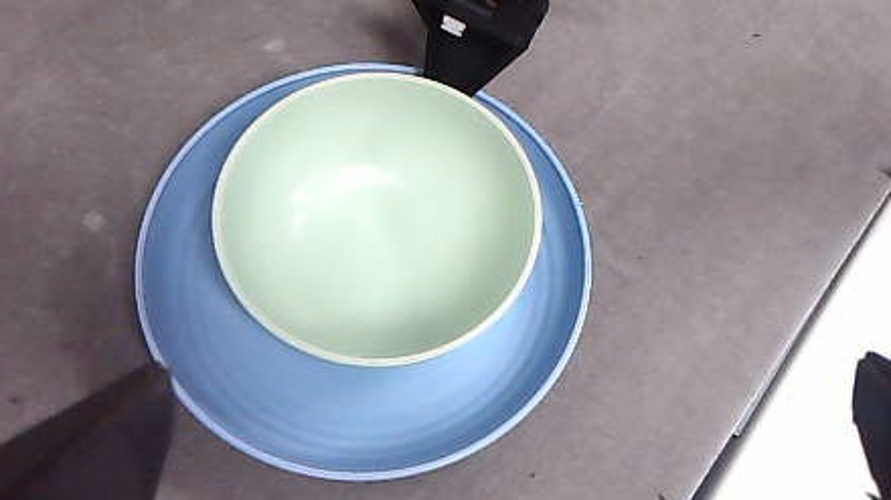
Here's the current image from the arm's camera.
1. Do you think the green bowl at (377, 207) is narrow enough for the gripper fingers if they open to 90 mm?
No
2. quick one: in the image, would the blue plate at (302, 413) go down or up to get to the green bowl at (377, 207)?
Up
